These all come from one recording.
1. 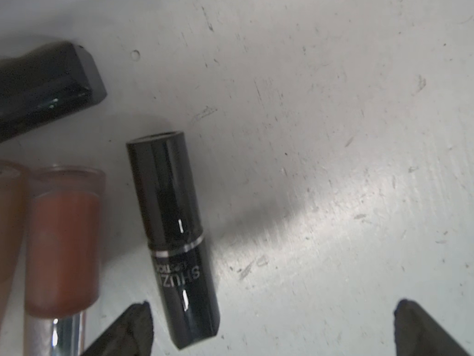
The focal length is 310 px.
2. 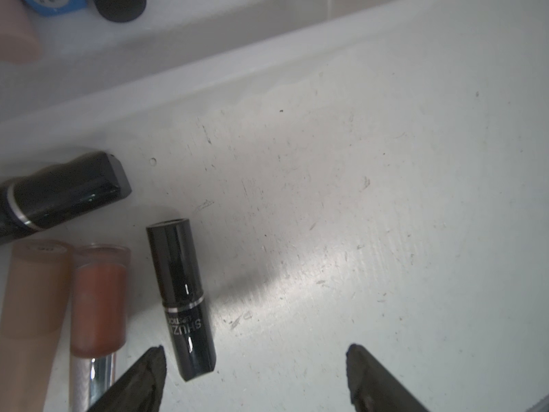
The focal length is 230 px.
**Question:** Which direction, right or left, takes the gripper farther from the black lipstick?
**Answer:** Right.

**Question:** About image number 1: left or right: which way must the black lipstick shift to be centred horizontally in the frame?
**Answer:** Right.

